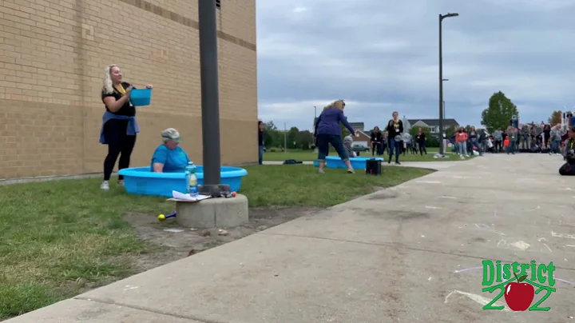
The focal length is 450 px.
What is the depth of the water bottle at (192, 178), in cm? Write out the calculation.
Edge pixels: (191, 161), (193, 196)
True span ≈ 38.6 cm
Span in the image = √((193 − 191)² + (196 − 161)²) = 35 px
Depth = focal length × true span / span in the image = 450 × 38.6 / 35 = 496.3 cm
